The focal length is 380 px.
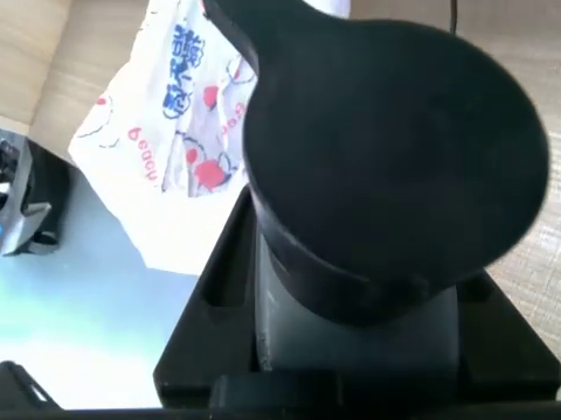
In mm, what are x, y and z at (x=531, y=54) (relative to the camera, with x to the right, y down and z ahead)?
(193, -120, 285)

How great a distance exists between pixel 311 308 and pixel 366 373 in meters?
0.015

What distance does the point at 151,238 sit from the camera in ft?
1.316

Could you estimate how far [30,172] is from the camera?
164.9cm

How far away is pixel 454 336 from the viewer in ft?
0.218

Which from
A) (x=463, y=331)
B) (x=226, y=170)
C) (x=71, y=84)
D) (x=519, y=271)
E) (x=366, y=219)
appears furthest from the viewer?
(x=71, y=84)

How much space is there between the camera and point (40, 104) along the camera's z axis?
28.75 inches

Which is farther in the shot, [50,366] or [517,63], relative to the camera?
[50,366]

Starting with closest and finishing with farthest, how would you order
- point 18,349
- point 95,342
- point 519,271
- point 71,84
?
point 519,271
point 71,84
point 95,342
point 18,349

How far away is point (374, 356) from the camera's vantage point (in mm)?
64

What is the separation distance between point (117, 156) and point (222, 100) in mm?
138

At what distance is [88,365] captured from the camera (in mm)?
1662

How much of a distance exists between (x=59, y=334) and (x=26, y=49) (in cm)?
153.5

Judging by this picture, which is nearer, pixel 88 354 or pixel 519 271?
pixel 519 271

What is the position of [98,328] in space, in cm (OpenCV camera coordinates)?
(-77.9, 51.0, 166.3)

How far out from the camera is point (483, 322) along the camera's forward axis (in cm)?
7.7

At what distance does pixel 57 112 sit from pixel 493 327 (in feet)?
2.550

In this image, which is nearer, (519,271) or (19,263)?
(519,271)

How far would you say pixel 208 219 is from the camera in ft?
1.210

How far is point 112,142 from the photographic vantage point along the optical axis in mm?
438

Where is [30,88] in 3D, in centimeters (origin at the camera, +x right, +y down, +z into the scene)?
(-45.7, -22.4, 71.1)

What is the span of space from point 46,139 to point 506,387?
0.791 meters
